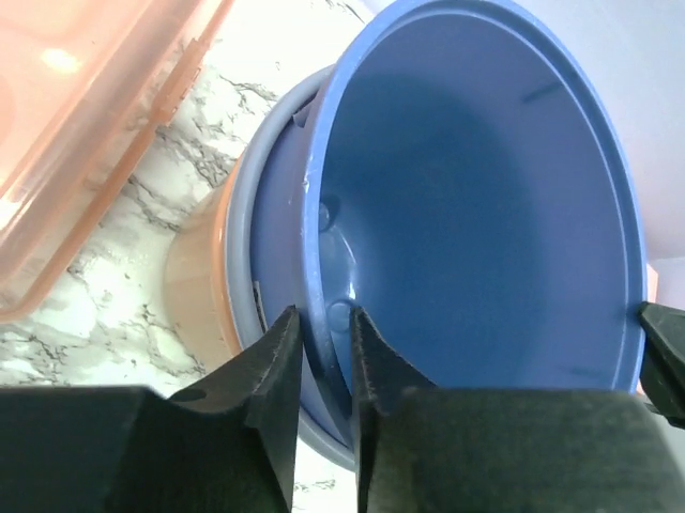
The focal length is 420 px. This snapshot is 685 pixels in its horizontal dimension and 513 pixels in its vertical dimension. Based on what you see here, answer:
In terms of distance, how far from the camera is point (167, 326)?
41.9 centimetres

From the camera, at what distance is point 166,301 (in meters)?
0.414

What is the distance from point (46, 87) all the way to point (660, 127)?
75.9cm

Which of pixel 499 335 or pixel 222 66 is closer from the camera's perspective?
pixel 499 335

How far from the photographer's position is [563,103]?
0.815 feet

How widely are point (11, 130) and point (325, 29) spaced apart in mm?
470

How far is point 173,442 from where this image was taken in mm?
32

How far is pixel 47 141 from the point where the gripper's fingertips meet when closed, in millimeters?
165

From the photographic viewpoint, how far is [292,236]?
137 millimetres

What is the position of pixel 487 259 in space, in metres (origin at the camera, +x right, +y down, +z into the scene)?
(0.108, -0.002, 0.320)

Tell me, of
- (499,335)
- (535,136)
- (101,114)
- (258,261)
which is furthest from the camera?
(499,335)

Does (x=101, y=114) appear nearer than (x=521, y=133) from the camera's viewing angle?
Yes

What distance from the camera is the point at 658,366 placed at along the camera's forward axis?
0.261 metres

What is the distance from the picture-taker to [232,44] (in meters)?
0.486

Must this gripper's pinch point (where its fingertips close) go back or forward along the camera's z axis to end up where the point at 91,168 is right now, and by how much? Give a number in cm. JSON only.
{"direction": "forward", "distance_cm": 7.8}

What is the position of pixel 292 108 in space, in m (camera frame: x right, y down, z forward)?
(-0.025, -0.070, 0.192)

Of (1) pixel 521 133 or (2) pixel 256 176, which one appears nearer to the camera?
(2) pixel 256 176

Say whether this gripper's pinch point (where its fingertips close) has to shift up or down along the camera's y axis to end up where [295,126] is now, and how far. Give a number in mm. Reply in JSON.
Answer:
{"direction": "up", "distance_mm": 79}

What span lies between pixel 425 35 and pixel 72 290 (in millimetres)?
362

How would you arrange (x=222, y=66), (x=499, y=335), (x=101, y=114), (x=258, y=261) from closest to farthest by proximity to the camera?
(x=258, y=261) → (x=101, y=114) → (x=499, y=335) → (x=222, y=66)

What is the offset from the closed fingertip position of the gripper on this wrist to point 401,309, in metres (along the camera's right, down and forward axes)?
(0.053, 0.021, 0.201)

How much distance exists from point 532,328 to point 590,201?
0.309ft

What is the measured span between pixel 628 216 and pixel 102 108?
0.315 m

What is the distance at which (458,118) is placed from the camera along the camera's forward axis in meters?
0.275

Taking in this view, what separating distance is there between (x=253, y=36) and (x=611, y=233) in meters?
0.446

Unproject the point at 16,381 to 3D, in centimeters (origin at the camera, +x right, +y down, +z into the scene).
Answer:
(-27.8, 10.1, 35.0)

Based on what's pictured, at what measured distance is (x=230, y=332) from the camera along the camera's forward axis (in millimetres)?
191
